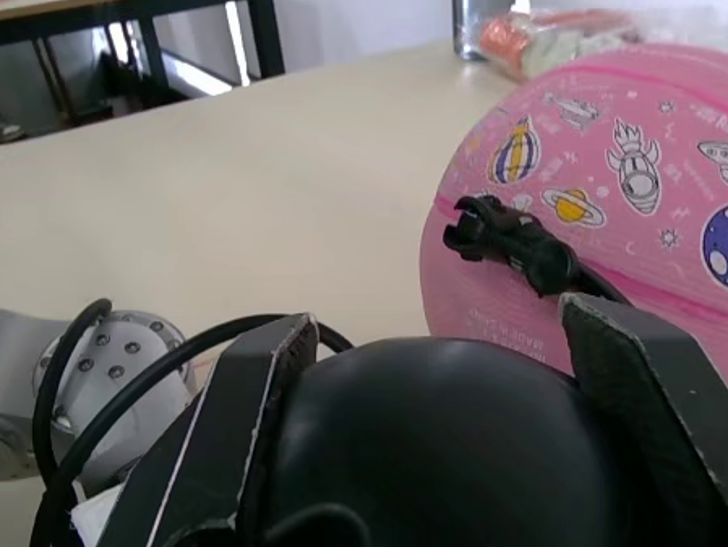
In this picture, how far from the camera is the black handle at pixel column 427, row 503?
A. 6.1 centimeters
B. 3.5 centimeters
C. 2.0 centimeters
A
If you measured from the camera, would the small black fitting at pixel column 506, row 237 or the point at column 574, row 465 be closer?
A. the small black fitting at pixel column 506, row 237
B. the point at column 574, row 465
B
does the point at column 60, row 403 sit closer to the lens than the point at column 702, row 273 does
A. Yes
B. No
B
